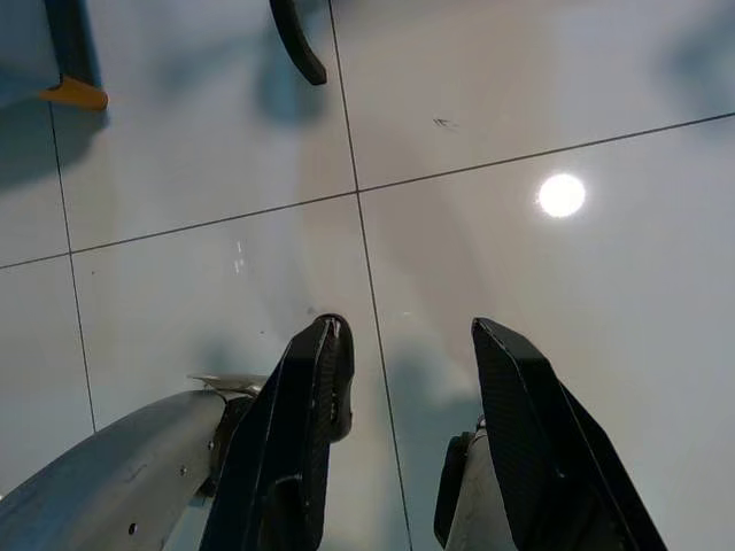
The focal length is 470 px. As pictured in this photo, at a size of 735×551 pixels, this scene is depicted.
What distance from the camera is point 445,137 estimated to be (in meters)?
0.633

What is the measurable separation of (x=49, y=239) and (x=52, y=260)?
38mm

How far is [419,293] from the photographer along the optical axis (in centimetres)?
64.3

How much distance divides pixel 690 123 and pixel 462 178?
27.4 centimetres

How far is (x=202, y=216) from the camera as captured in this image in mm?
751

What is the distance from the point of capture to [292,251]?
697mm

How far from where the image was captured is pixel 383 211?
65.8 centimetres

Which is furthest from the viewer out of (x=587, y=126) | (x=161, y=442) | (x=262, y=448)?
(x=587, y=126)

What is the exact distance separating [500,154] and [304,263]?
1.024 feet

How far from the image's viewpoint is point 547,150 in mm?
600

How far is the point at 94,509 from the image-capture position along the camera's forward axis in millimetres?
212

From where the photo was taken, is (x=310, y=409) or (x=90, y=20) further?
(x=90, y=20)

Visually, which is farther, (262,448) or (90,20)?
(90,20)

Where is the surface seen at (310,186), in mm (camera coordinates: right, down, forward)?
(-86, -118, 688)

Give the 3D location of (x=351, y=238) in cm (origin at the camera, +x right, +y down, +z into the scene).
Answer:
(-2.5, -4.1, 67.1)

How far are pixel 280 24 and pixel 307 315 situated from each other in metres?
0.384

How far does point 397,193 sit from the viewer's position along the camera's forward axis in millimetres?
652

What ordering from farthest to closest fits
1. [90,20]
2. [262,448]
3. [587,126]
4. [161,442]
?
1. [90,20]
2. [587,126]
3. [161,442]
4. [262,448]

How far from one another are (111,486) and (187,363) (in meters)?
0.550

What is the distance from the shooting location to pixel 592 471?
0.071 meters

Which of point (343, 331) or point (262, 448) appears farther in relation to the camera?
point (343, 331)

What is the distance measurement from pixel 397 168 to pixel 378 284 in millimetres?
164

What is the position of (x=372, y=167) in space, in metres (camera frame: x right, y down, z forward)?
(0.005, -0.141, 0.661)
